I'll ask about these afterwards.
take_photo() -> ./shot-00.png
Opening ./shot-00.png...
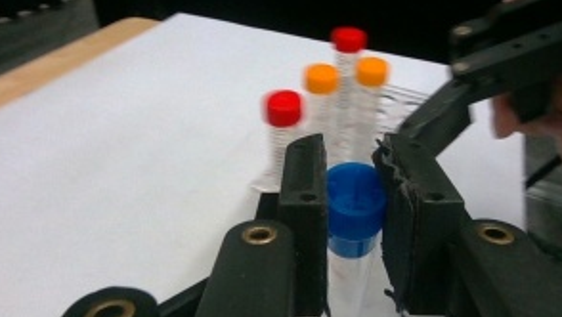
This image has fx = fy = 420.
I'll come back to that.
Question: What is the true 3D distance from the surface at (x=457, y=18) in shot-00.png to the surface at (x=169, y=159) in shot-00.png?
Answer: 73.6 centimetres

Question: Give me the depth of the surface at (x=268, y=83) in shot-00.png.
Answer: 48.4 centimetres

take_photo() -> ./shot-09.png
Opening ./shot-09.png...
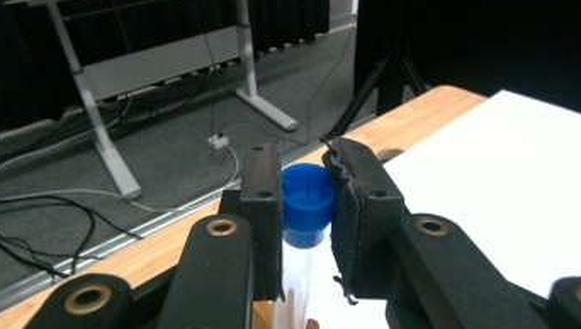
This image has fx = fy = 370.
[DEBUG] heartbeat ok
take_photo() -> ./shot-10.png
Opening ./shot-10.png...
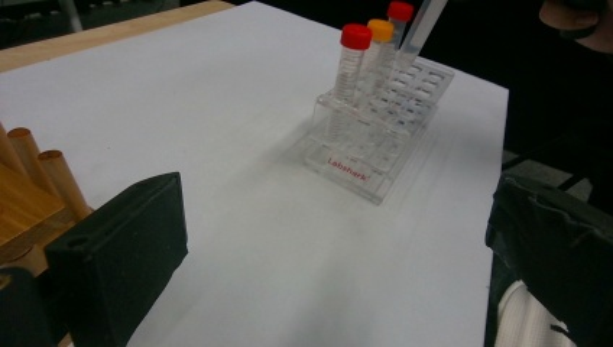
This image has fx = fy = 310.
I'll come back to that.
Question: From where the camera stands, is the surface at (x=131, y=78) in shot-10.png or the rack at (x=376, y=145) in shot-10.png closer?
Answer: The rack at (x=376, y=145) in shot-10.png

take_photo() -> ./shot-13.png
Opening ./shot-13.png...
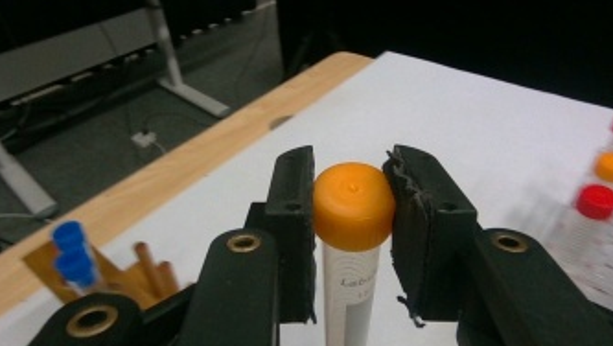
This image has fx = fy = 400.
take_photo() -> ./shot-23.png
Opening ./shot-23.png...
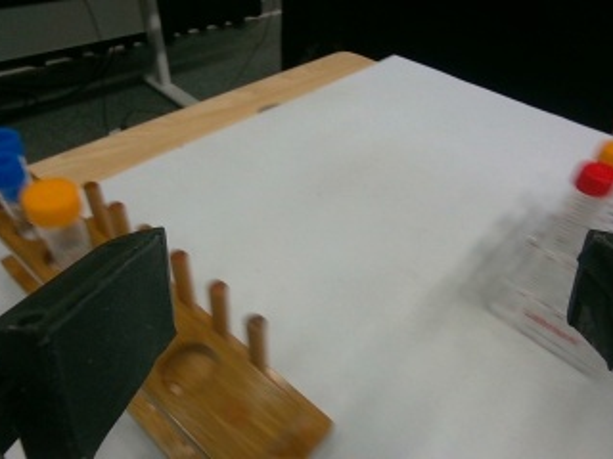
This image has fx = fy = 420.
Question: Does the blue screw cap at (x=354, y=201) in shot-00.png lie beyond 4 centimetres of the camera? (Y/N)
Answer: Y

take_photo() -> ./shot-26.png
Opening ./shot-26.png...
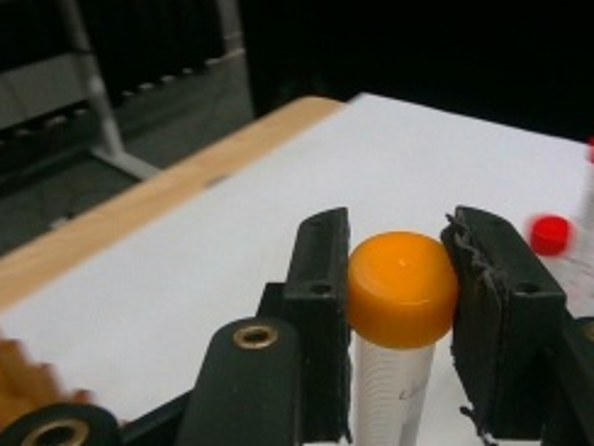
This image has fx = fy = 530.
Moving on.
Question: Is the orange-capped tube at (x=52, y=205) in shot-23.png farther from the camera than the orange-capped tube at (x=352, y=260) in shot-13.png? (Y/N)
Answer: Y

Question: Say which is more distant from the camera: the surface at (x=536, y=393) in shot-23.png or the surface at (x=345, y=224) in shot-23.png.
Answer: The surface at (x=345, y=224) in shot-23.png

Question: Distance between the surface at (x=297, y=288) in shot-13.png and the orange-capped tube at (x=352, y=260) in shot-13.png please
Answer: 2.0 centimetres

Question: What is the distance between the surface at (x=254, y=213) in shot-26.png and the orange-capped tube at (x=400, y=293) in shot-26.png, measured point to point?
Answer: 41.8 centimetres

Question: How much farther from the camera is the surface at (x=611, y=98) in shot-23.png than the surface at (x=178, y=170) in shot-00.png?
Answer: 44.8 centimetres

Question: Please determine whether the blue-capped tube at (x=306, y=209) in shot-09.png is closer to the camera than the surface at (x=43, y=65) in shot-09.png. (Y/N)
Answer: Y

